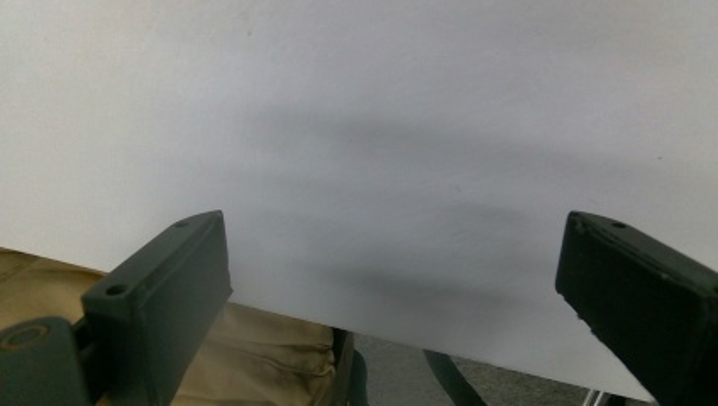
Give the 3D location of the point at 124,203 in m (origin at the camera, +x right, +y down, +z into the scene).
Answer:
(-0.090, 0.001, 0.141)

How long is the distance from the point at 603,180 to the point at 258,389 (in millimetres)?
255

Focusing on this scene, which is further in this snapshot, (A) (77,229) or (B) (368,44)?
(A) (77,229)

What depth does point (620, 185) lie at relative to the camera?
0.423ft

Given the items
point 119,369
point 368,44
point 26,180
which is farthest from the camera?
point 26,180

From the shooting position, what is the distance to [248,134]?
0.13 m

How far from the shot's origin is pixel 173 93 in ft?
0.41

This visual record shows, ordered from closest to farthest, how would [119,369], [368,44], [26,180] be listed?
1. [119,369]
2. [368,44]
3. [26,180]

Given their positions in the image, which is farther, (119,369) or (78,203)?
(78,203)

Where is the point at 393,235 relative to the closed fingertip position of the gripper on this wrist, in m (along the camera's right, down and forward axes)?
(0.005, 0.006, 0.027)

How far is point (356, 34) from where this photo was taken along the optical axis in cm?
11.7

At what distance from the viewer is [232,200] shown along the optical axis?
138 millimetres

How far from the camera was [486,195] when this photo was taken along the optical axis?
0.13m

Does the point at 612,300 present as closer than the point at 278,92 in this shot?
Yes

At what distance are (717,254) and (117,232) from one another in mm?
229

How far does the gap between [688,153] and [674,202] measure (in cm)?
1.8

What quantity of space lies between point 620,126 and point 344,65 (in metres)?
0.09

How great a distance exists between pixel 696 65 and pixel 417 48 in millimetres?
88

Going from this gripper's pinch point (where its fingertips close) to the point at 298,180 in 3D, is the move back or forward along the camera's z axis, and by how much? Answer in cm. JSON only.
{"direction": "forward", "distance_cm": 2.2}

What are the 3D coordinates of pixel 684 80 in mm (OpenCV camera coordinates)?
(104, -39, 117)

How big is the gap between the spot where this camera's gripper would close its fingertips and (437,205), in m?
0.03

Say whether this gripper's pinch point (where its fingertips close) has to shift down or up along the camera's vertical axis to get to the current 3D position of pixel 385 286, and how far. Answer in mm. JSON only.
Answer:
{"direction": "down", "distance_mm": 27}

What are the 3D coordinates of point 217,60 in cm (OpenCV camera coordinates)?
(-4.7, -4.7, 12.1)

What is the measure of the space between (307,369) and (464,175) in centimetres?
22.0

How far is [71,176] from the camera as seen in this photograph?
0.14 m

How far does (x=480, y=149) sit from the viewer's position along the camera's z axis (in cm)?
12.7

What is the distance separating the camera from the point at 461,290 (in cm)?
14.6
